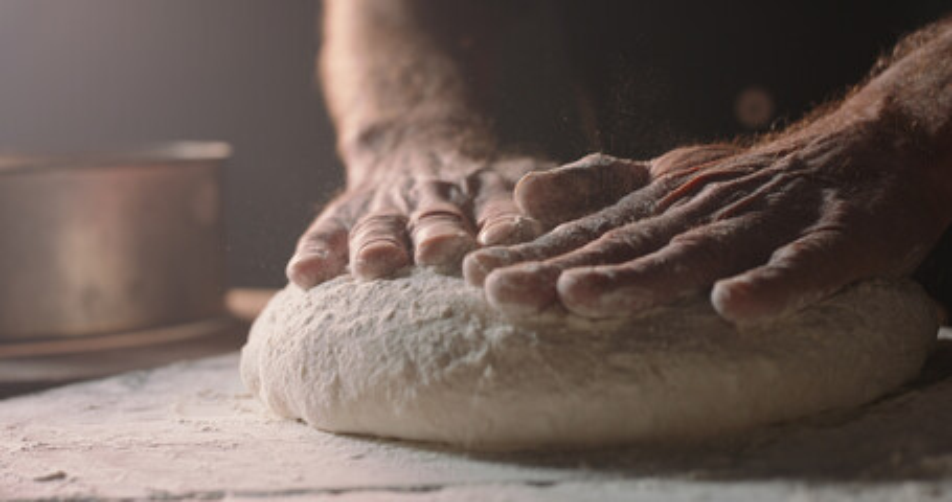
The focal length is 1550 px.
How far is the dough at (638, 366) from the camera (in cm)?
59.4
